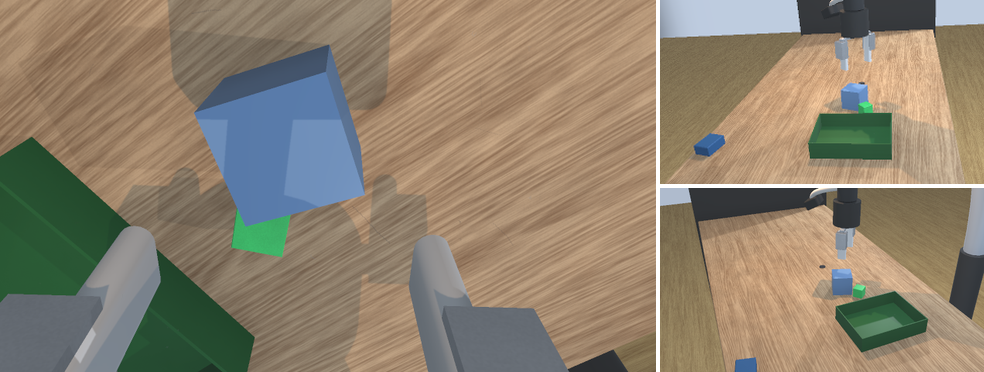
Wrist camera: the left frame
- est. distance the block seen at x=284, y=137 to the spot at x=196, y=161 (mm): 84
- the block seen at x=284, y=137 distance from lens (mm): 191
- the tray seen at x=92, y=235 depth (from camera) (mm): 247
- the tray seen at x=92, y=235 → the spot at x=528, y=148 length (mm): 228
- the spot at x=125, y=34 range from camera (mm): 227
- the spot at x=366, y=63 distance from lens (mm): 230
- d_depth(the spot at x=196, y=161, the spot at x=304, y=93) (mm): 73
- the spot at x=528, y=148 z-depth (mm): 247
